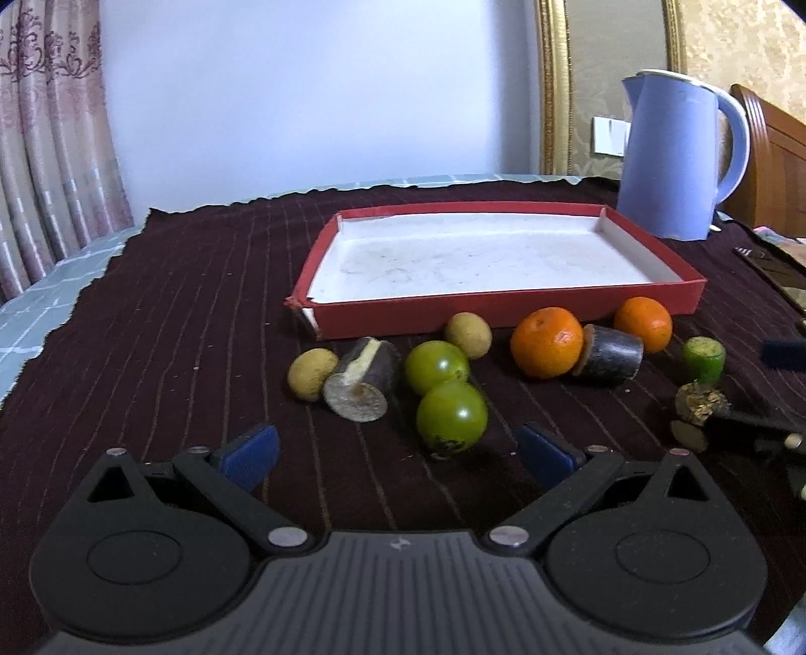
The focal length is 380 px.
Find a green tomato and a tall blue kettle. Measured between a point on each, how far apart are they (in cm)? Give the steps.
Green tomato: at (434, 362), depth ≈ 19.2 cm
Tall blue kettle: at (673, 189), depth ≈ 36.2 cm
Difference across the image ≈ 38.8 cm
Depth difference = 36.2 - 19.2 = 17.0 cm
Straight-line distance = √(difference across the image² + depth difference²) = √(38.8² + 17.0²) = 42.4 cm
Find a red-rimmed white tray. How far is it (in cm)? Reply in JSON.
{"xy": [382, 271], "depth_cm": 33.3}
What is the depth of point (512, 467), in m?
0.162
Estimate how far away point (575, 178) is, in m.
0.679
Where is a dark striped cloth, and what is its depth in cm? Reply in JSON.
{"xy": [175, 351], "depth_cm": 25.5}
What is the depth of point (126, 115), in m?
0.763
